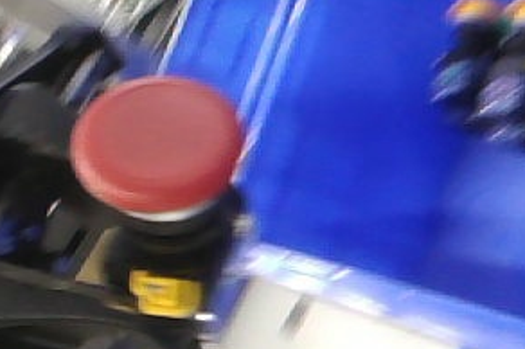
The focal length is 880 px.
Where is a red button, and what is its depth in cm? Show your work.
Position in the image: (157, 144)
Edges: (71, 145), (241, 145)
Size in pixels = 241 - 71 = 170 px
Real size: about 3.8 cm
Depth = focal length * real size / size in pixels = 880 * 3.8 / 170 = 19.7 cm
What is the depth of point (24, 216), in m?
0.282
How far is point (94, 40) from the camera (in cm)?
30.7
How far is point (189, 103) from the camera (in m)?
0.208
